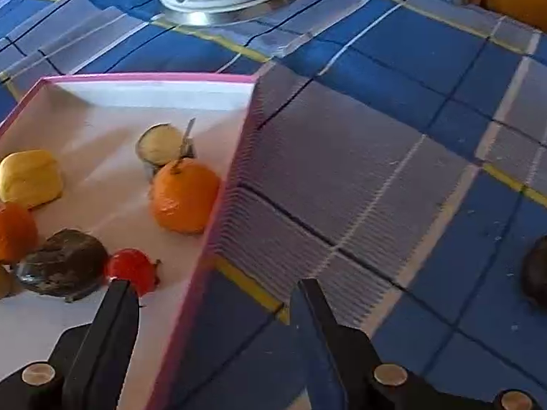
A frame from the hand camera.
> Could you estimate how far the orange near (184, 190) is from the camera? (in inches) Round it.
Around 9 in.
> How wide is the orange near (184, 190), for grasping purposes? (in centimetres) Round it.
It measures about 4 cm.
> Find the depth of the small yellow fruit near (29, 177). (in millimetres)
About 272 mm from the camera.
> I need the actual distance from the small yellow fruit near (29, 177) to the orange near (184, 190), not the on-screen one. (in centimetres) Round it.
Straight line: 12 cm.
